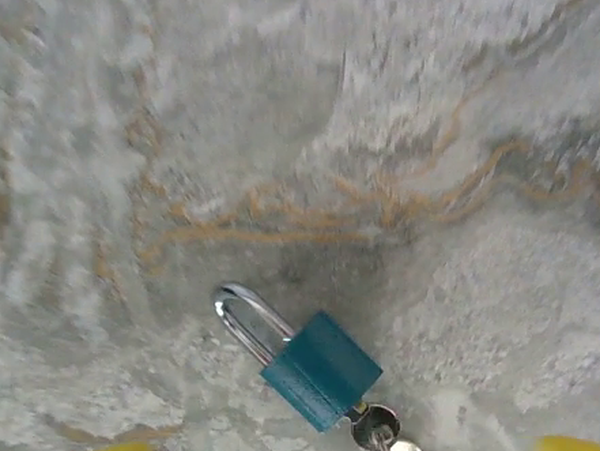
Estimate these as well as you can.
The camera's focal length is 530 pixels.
<question>Judging by depth only, is point (314, 27) nearer to the viewer than the padlock located at (320, 371)?</question>
<answer>Nope.</answer>
<question>What depth would a depth sensor at the camera report for point (320, 79)? No need to be exact.</question>
<answer>Maybe 16 centimetres.</answer>
<question>what is distance between the padlock located at (320, 371) and point (320, 79)
No need to be exact.</question>
<answer>Just about 8 centimetres.</answer>
<question>Tell me the distance between the camera and point (309, 67). No need to be exact.</question>
<answer>Looks like 16 centimetres.</answer>
<question>Tell me how far into the scene point (173, 33) sits, measured from the camera. No need to be exact.</question>
<answer>Close to 16 centimetres.</answer>
<question>Can you tell how far point (534, 51) is from the camera? No need to be exact.</question>
<answer>It's 15 centimetres away.</answer>
<question>What's the camera depth reading for point (508, 135)? No need to be exact.</question>
<answer>Approximately 15 centimetres.</answer>
<question>What's the spatial distance between point (508, 135) and point (56, 281)? No need to be exact.</question>
<answer>approx 14 centimetres</answer>
